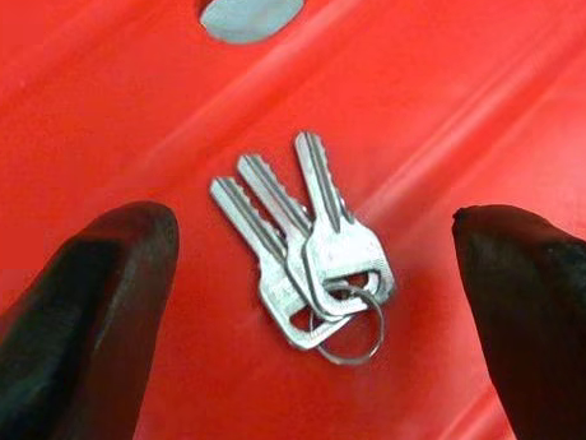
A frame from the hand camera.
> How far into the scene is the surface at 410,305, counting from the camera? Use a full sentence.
The z-distance from the camera to the surface at 410,305 is 11.2 centimeters.
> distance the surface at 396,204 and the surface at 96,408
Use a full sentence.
Going straight from the surface at 396,204 to the surface at 96,408 covers 8.0 centimeters.
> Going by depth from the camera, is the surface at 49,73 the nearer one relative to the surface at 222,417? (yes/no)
no
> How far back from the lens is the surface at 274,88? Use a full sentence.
The surface at 274,88 is at a depth of 13.0 centimeters.
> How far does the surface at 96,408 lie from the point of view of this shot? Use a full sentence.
The distance between the lens and the surface at 96,408 is 6.1 centimeters.
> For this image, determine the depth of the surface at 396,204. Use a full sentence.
The surface at 396,204 sits 12.0 centimeters from the camera.
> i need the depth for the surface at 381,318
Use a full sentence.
The distance between the lens and the surface at 381,318 is 10.9 centimeters.
